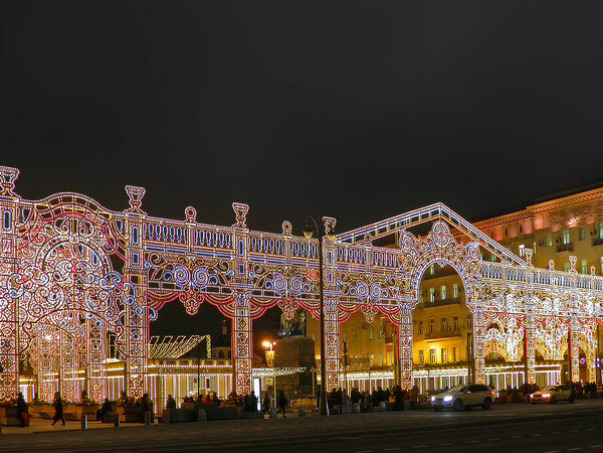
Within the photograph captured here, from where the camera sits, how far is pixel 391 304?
170ft

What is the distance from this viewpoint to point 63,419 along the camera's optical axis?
3790 cm

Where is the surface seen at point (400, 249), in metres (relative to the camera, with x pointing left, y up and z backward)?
(-5.75, -1.31, -52.40)

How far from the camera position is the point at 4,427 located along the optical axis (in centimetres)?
3744

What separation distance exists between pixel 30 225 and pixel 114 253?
12.6ft

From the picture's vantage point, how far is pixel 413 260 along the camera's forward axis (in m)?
53.0

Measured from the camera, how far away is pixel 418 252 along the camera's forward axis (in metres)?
53.3

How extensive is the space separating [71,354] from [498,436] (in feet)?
78.7

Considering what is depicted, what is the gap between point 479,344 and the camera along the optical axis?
185 feet

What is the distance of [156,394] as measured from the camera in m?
43.4

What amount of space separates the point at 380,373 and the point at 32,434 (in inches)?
1253

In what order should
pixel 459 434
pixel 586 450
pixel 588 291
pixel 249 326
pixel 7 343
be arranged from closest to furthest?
1. pixel 586 450
2. pixel 459 434
3. pixel 7 343
4. pixel 249 326
5. pixel 588 291

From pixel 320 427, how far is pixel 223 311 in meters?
12.0

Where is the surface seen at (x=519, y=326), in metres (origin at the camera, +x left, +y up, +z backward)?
(-14.63, -6.72, -60.68)

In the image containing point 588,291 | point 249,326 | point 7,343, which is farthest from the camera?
point 588,291

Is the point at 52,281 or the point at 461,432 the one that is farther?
the point at 52,281

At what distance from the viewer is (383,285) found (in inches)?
2013

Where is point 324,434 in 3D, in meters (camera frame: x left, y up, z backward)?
(-0.73, -6.66, -29.03)

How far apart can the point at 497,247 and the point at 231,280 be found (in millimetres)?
22161

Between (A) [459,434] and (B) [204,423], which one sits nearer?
(A) [459,434]

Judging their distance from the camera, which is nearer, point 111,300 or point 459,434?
point 459,434

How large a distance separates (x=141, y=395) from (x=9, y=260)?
8684mm

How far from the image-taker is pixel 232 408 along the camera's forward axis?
139 feet
